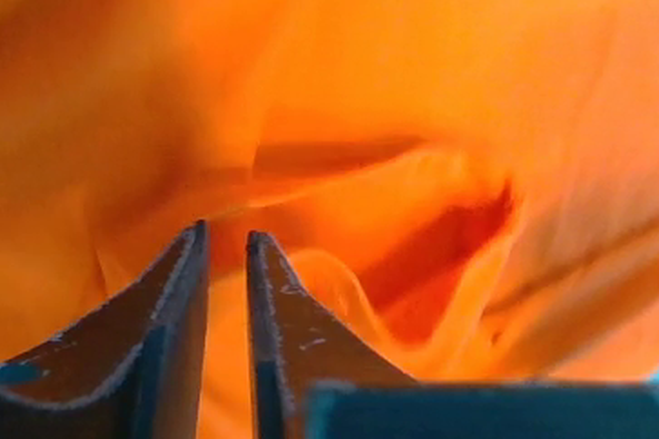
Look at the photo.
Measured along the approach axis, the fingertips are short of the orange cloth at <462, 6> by 8.5 cm.
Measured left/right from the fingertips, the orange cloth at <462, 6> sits 6.5 cm to the right.
